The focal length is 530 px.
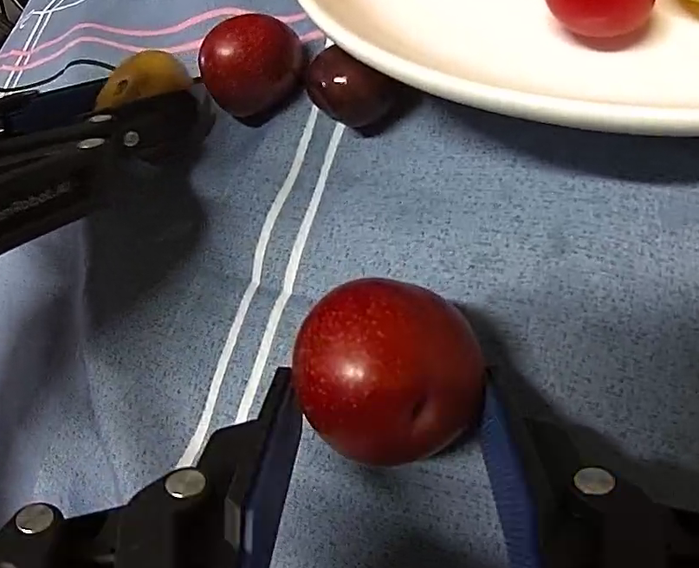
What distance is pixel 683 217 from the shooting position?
0.372ft

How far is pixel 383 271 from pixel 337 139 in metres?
0.052

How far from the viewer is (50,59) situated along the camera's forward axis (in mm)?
299

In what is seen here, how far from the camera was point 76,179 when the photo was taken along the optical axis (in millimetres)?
126

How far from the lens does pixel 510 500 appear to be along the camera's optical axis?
84 mm

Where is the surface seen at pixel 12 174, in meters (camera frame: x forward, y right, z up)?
(0.111, -0.084, 0.025)

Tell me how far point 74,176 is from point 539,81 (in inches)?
5.06

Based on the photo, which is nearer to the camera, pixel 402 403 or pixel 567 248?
pixel 402 403

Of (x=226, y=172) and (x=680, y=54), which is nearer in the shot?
(x=680, y=54)

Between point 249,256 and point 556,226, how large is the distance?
0.315 ft

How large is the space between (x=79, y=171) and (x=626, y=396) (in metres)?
0.148

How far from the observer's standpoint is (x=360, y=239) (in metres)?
0.155

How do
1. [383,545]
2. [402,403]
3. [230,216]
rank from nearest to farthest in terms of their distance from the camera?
[402,403] → [383,545] → [230,216]

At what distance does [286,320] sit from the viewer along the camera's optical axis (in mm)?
157

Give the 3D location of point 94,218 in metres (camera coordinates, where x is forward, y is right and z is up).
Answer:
(0.214, -0.112, 0.027)

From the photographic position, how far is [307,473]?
0.451 feet

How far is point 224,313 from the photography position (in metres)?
0.167

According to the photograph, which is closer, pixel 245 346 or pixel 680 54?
pixel 680 54

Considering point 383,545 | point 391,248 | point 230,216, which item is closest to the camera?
point 383,545

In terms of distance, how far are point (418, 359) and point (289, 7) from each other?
0.563 feet

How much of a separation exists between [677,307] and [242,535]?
105 millimetres

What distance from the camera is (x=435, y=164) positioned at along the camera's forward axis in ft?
0.499

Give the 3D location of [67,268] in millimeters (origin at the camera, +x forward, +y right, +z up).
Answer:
(212, -124, 5)
